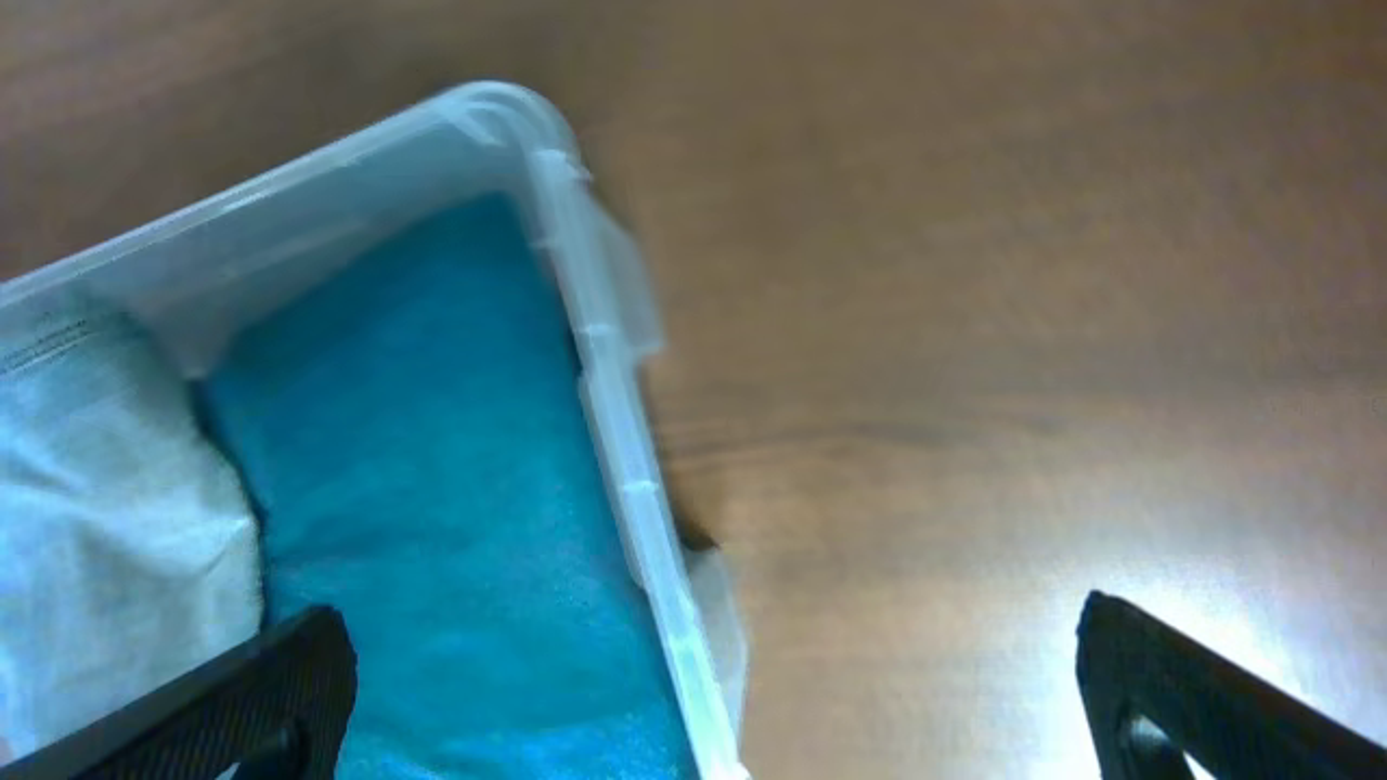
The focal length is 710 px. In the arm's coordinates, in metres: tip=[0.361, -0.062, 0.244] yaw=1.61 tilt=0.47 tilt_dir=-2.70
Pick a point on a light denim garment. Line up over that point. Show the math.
Light denim garment: pixel (126, 521)
Where the gripper would land: (793, 461)
Offset right in the picture ≈ -0.271 m
Offset up in the picture ≈ -0.022 m
Picture right, in the arm's axes = (cos(yaw), sin(yaw)) = (cos(1.61), sin(1.61)) = (-0.039, 0.999)
Picture up, in the arm's axes = (-sin(yaw), cos(yaw)) = (-0.999, -0.039)
Move = offset right × picture right + offset up × picture up = -0.271 × (-0.039, 0.999) + (-0.022) × (-0.999, -0.039) = (0.033, -0.270) m
Goal = tip + move = (0.361, -0.062) + (0.033, -0.270) = (0.394, -0.332) m
Length of the move = √(0.033² + (-0.270)²) = 0.272 m
Lined up already (within 0.02 m)? 0.272 ≥ 0.02, so no
